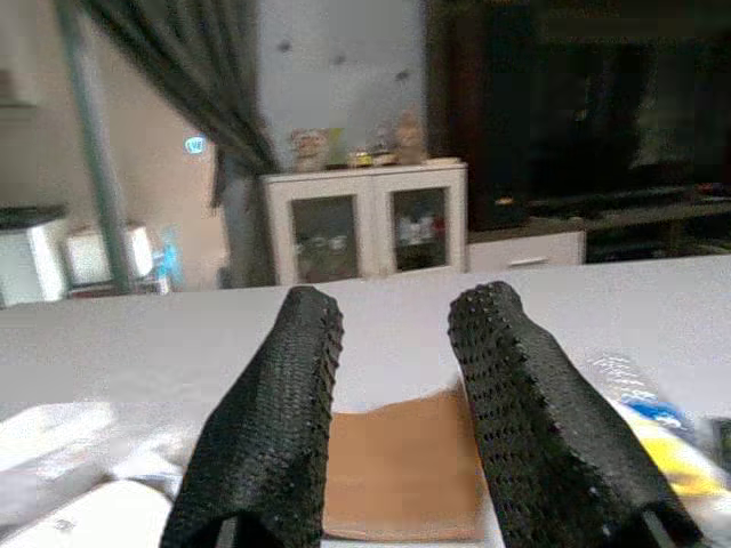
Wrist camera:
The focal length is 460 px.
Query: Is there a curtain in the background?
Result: Yes, a dark curtain hangs in the background on the left, pulled to one side.
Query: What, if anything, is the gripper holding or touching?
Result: A flat brown piece that looks like cardboard is between the two fingers and seems to be against the right one, but it's not clear whether it is being gripped.
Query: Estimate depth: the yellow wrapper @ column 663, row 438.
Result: The estimated depth of the yellow wrapper @ column 663, row 438 from the camera is 271 mm.
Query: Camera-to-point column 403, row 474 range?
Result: Relative to the camera, point column 403, row 474 sits at a depth of 342 mm.
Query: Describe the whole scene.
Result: Two dark, textured gripper fingers reach over a white surface, with a flat brown piece between them. Clear and white plastic-looking items lie to the left, and packaging with yellow and blue parts lies to the right. Behind the surface is a room with a gathered curtain, a white cabinet with glass doors and small items on top, and a dark unit on the right.
